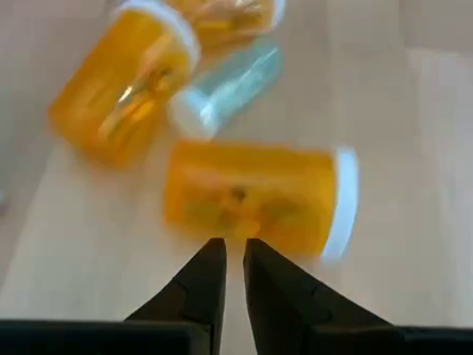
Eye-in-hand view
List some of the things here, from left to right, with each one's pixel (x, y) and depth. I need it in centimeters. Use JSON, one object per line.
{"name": "orange pill bottle", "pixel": [111, 109], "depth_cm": 15.0}
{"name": "small clear vial", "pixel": [198, 111], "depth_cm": 15.7}
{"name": "orange pill bottle", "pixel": [298, 203], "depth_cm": 12.4}

